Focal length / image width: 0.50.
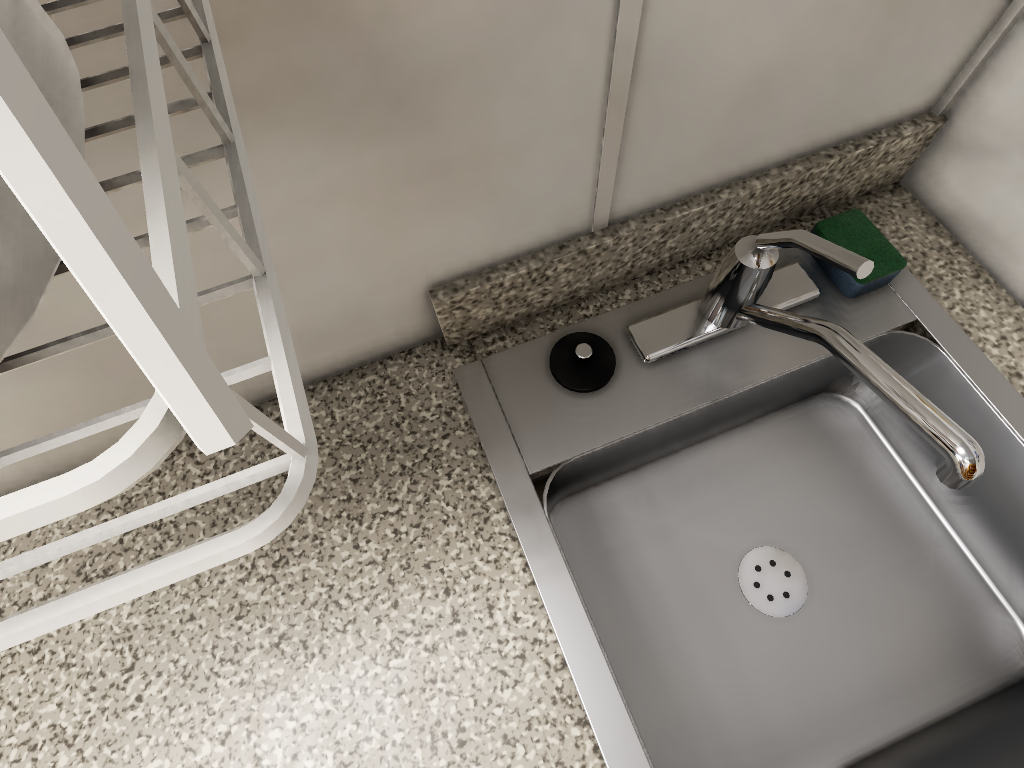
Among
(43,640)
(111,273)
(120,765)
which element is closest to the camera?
(111,273)

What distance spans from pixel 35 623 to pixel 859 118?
2.375ft

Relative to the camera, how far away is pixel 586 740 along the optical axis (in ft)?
1.445

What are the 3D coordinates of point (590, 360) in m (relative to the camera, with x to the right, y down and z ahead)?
(0.084, -0.025, 0.567)

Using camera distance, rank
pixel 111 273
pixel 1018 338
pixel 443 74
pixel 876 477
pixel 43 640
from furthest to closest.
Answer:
1. pixel 876 477
2. pixel 1018 338
3. pixel 43 640
4. pixel 443 74
5. pixel 111 273

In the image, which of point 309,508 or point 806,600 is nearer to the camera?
point 309,508

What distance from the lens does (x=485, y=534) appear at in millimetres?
515

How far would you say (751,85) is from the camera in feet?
1.514

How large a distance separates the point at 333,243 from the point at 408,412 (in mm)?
204

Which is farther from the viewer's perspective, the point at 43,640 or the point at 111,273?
the point at 43,640

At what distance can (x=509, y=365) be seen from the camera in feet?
1.925

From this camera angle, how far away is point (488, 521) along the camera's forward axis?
520 mm

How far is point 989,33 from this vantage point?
0.518 meters

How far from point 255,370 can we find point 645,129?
1.485ft

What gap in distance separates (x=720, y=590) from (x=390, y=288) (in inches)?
20.06

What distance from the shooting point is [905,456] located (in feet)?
2.199

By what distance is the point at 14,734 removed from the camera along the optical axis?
46.5 centimetres

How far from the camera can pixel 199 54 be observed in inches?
5.44

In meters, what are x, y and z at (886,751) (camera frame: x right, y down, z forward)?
(0.387, 0.380, 0.548)

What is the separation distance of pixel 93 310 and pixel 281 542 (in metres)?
0.260

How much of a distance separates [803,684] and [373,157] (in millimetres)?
680

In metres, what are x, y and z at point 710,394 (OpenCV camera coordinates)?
(0.209, 0.011, 0.559)

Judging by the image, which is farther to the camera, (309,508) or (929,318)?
(929,318)
